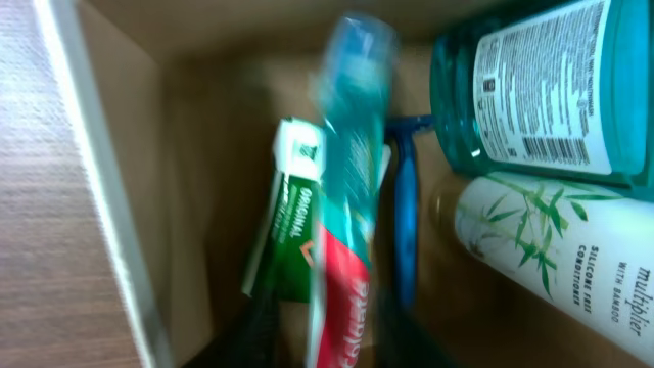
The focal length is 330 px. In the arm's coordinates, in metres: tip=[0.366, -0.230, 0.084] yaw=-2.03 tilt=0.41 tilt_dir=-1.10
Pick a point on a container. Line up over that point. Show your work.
Container: pixel (182, 75)
Going straight down, the gripper lands at: (291, 239)
Error right in the picture: about -0.049 m
Error up in the picture: about 0.077 m
Picture right, in the arm's axes = (cos(yaw), sin(yaw)) = (cos(-2.03), sin(-2.03)) = (-0.443, -0.896)
Picture up, in the arm's axes = (-sin(yaw), cos(yaw)) = (0.896, -0.443)
Move = error right * picture right + error up * picture up = -0.049 * (-0.443, -0.896) + 0.077 * (0.896, -0.443) = (0.091, 0.010) m
New position = tip + move = (0.366, -0.230) + (0.091, 0.010) = (0.457, -0.220) m
Distance to move = sqrt(0.091^2 + 0.010^2) = 0.092 m
Already lined up (within 0.02 m)? 0.092 >= 0.02, so no
